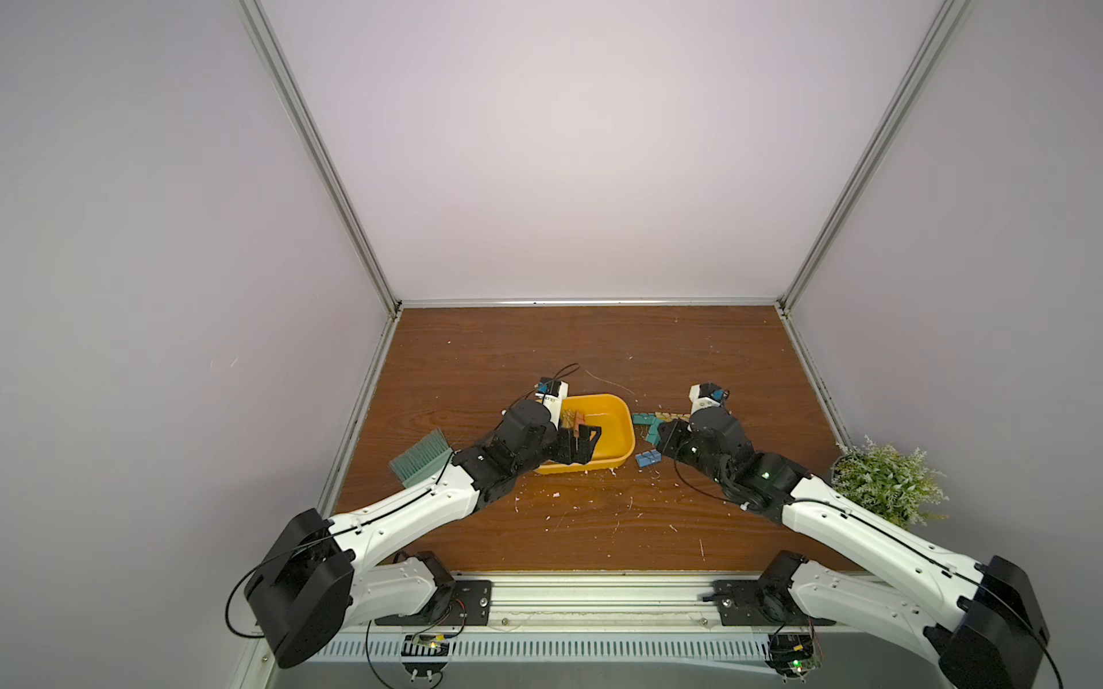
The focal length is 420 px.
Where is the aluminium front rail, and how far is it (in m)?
(601, 602), 0.759 m
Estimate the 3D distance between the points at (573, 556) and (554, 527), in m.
0.06
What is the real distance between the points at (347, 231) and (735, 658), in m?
1.21
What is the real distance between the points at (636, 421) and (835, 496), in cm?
48.0
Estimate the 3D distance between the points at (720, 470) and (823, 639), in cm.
41.8
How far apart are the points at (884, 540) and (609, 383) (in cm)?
65.9
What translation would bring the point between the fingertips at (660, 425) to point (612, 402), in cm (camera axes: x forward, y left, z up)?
12.8, 8.0, 2.6
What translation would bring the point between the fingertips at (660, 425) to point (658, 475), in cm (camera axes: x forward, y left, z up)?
9.0, -1.7, -12.6
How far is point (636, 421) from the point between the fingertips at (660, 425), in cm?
15.8
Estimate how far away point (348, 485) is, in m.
0.91
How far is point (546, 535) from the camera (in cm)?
82.6
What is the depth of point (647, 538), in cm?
82.1
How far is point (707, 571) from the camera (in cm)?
78.0
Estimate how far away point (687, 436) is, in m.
0.70
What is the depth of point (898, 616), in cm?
49.5
